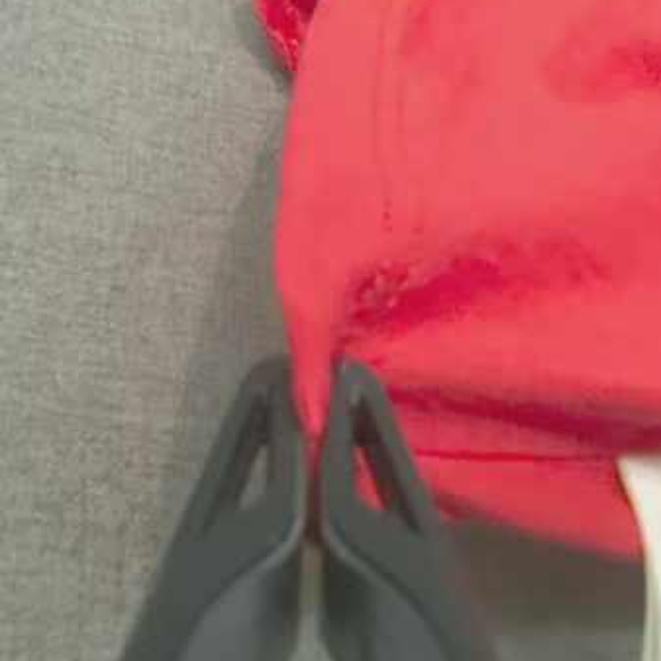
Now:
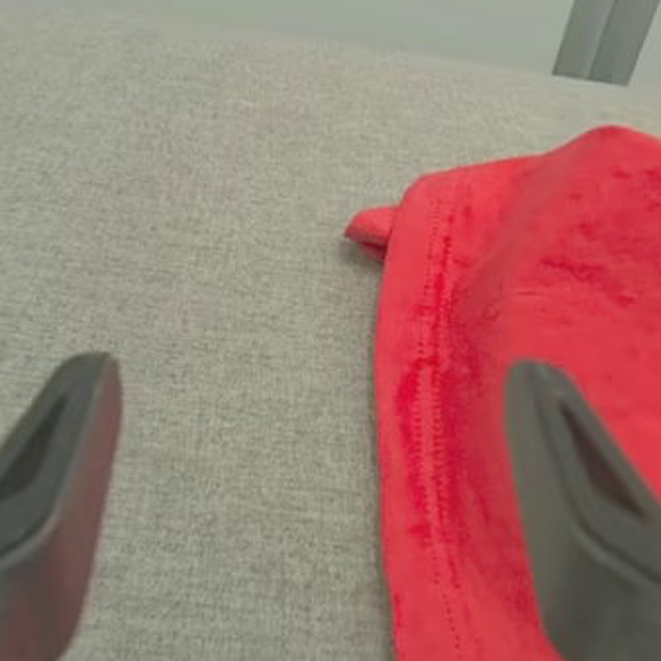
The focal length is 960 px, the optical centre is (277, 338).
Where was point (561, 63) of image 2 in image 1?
out of view
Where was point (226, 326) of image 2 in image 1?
[12, 119]
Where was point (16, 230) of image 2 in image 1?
out of view
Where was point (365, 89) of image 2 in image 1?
out of view
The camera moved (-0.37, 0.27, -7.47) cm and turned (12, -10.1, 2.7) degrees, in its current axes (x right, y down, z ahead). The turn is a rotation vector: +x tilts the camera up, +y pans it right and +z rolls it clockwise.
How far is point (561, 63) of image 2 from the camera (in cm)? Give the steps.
In image 1: out of view, so can't triangulate
Depth ≈ 78.1 cm
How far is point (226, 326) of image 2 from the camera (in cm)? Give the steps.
In image 1: (12, 119)
Lens distortion: small
With the camera's turn undone = (12, 119) rotated by (-12, 10.1, -2.7) degrees = (187, 336)
Parallax in x = 187 - 226 = -39 px
Pixels from centre = 187 - 277 = -90 px
Depth = (focal length · move right - pixels from centre · move ahead) / parallax = (960 · (-0.37) - (-90) · (-7.47)) / (-39) = (-355.2 - 672.3) / (-39) = -1027.5 / (-39) = 26.3 cm
